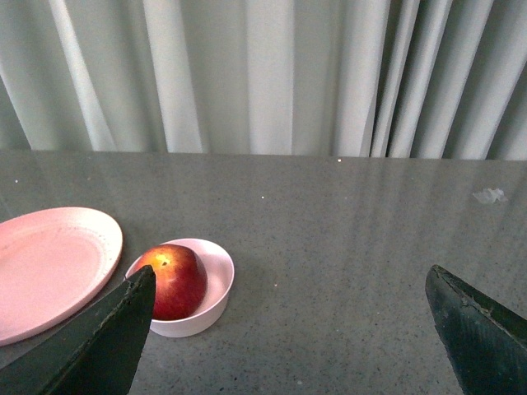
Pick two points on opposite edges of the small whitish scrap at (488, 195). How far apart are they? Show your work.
Actual span ≈ 5.6 cm
Edge pixels: (473, 195), (505, 195)
Span in the image = 505 - 473 = 32 px
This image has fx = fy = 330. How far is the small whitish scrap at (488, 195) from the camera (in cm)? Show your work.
Depth = focal length × actual span / span in the image = 330 × 5.6 / 32 = 57.7 cm
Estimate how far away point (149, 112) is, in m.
0.720
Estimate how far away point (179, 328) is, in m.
0.332
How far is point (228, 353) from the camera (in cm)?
33.2
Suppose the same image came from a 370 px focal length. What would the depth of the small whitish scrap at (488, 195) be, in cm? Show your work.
Depth = focal length × actual span / span in the image = 370 × 5.6 / 32 = 64.8 cm
